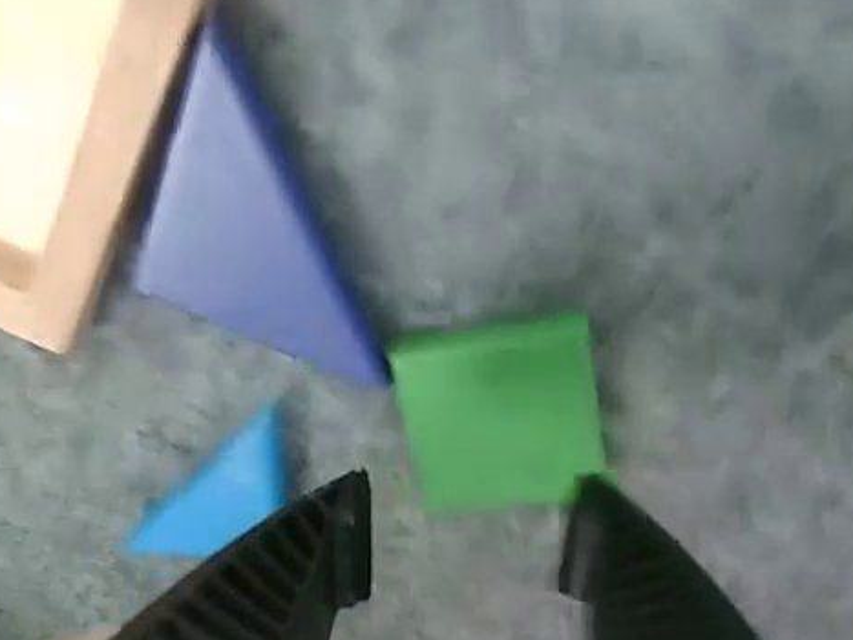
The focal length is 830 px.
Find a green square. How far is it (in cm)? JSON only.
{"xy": [499, 405], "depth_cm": 14.7}
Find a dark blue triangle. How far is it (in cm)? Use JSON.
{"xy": [236, 253], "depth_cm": 13.7}
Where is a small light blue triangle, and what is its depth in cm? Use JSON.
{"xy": [236, 490], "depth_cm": 16.1}
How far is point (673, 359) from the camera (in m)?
0.151
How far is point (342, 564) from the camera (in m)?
0.114
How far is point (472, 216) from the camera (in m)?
0.140
